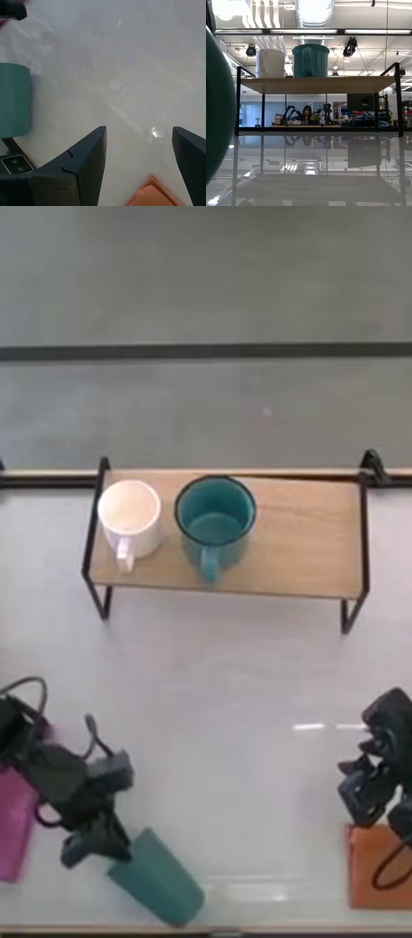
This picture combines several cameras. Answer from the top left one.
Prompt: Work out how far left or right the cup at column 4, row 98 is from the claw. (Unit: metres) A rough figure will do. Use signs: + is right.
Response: -0.22

